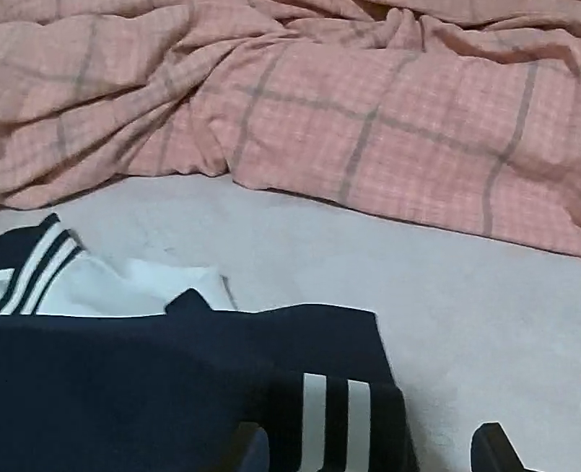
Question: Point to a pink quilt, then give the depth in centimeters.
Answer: (372, 120), 34.2 cm

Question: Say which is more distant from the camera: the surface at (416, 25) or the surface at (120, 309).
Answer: The surface at (416, 25) is more distant.

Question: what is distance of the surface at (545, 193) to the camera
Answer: Close to 32.5 cm.

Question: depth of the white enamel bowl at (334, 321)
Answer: I don't see any white enamel bowl in this image.

